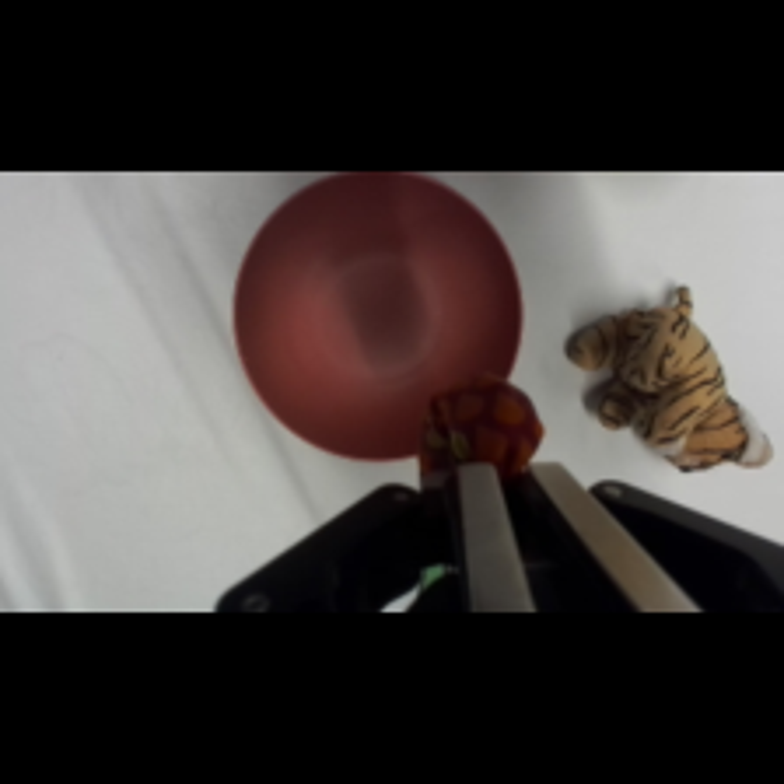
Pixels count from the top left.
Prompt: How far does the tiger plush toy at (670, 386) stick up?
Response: Around 7.5 centimetres

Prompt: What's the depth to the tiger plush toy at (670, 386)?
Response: Around 26.7 centimetres

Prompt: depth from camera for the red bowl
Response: Around 30.1 centimetres

